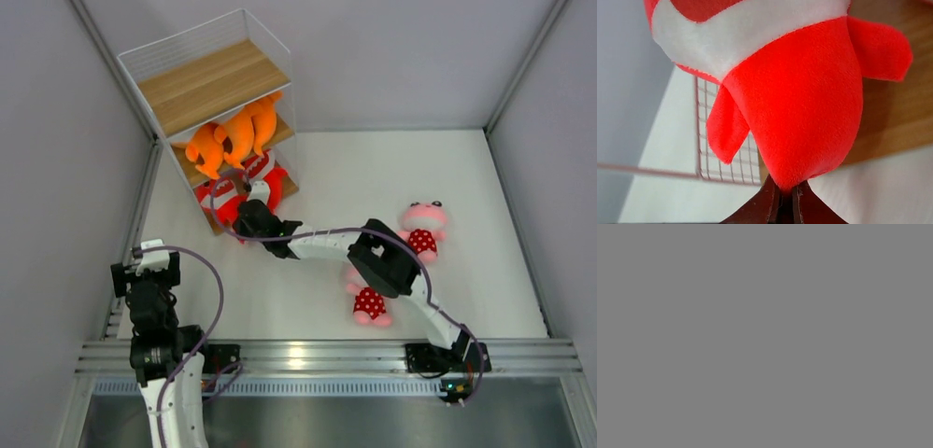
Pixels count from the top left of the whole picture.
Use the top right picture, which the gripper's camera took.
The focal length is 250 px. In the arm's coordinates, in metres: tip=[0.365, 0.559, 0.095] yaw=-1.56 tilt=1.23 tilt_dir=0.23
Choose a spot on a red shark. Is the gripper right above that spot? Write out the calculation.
Red shark: at (795, 94)
Spot straight below the gripper: (834, 188)
Error right in the picture ≈ 0.029 m, after correcting for the viewing angle (in raw pixels, the point is left of the landing spot)
Error up in the picture ≈ 0.027 m
Picture right, in the arm's axes = (cos(yaw), sin(yaw)) = (cos(-1.56), sin(-1.56)) = (0.011, -1.000)
Picture up, in the arm's axes = (-sin(yaw), cos(yaw)) = (1.000, 0.011)
Move = error right × picture right + error up × picture up = 0.029 × (0.011, -1.000) + 0.027 × (1.000, 0.011) = (0.027, -0.029) m
New position = tip + move = (0.365, 0.559) + (0.027, -0.029) = (0.392, 0.530) m
Distance to move = √(0.027² + (-0.029)²) = 0.040 m
Lined up (within 0.02 m)? 0.040 ≥ 0.02, so no
